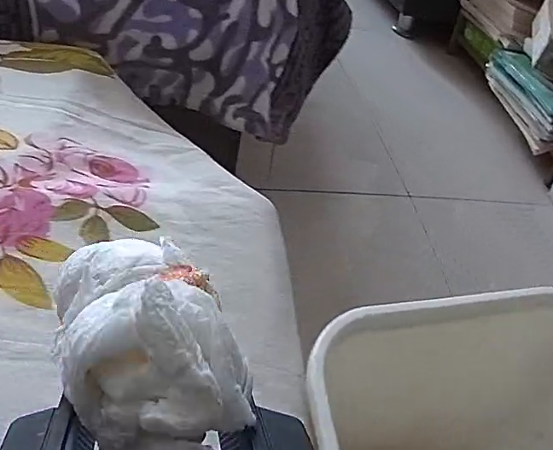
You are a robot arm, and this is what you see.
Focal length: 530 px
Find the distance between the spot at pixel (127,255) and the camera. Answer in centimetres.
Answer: about 11.3 centimetres
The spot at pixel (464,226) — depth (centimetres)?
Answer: about 77.5 centimetres
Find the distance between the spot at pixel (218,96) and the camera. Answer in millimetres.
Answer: about 513 millimetres
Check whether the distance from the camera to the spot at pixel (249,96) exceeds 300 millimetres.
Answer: yes
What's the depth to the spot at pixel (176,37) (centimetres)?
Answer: about 48.5 centimetres
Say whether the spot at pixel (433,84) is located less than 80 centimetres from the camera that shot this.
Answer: no
